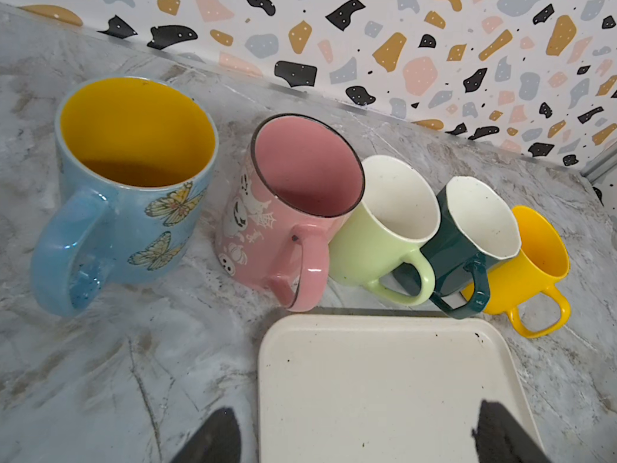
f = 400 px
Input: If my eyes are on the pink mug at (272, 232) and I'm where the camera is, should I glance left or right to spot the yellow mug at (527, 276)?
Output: Right
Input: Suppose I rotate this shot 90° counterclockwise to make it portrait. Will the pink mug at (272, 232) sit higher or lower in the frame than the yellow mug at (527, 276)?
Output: Lower
